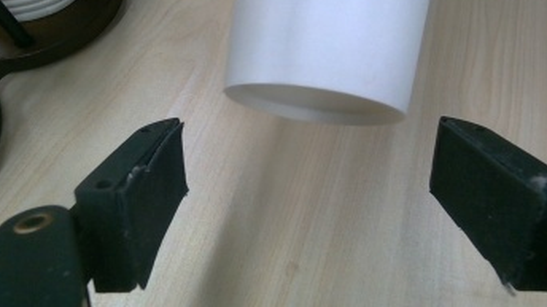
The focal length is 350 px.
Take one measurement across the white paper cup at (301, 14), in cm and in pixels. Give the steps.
Real span ≈ 4.7 cm
Opposite edges: (236, 7), (423, 28)
Apparent span = √((423 − 236)² + (28 − 7)²) = 188 px
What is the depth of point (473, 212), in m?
0.079
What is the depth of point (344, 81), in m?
0.078
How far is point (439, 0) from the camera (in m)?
0.233
